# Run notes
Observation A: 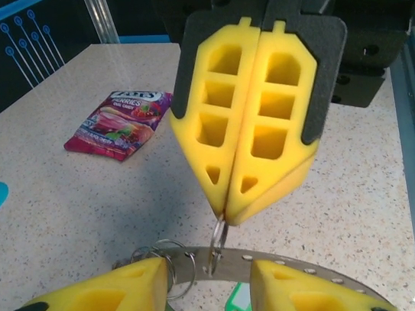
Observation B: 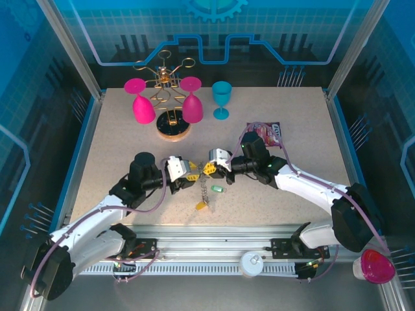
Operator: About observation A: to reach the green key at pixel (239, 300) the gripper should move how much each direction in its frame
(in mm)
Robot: Right by 28 millimeters / down by 153 millimeters / forward by 113 millimeters.
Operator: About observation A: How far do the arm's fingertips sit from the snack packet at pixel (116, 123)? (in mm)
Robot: Around 396 millimeters.
